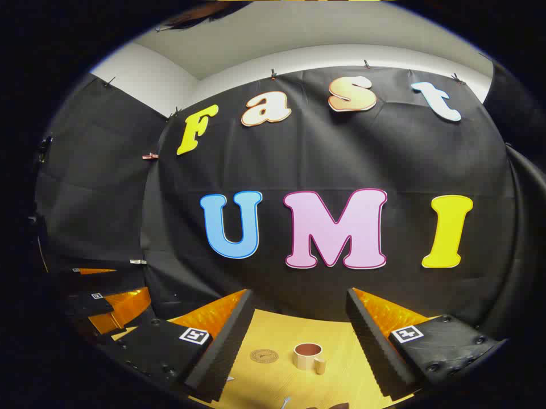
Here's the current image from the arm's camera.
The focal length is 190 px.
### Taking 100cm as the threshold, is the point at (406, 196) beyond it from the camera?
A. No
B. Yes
A. No

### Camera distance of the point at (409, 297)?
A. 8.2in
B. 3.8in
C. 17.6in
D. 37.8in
C. 17.6in

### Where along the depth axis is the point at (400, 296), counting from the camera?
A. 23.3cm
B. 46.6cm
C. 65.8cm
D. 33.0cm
B. 46.6cm

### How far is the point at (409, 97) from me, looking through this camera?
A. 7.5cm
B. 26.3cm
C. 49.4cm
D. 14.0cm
C. 49.4cm

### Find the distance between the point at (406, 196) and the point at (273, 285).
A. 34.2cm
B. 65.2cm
B. 65.2cm

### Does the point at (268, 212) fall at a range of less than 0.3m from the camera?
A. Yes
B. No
B. No

